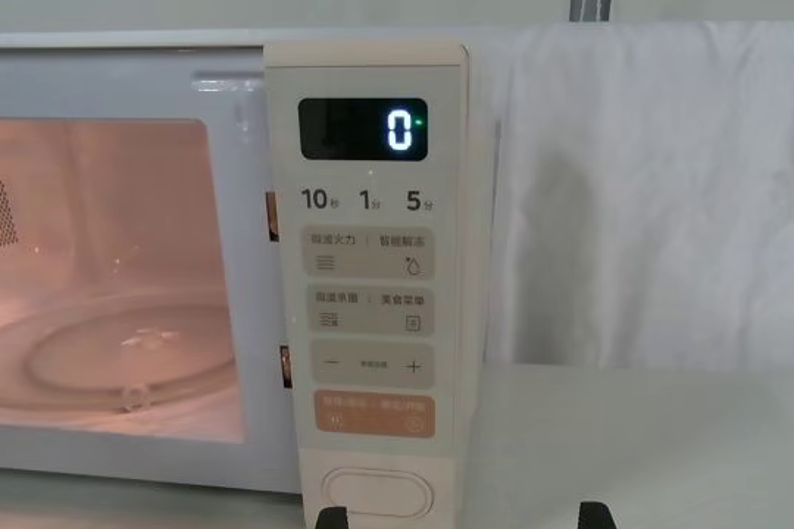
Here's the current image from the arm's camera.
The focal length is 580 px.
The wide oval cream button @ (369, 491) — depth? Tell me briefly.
The wide oval cream button @ (369, 491) is at a depth of 29.7 cm.
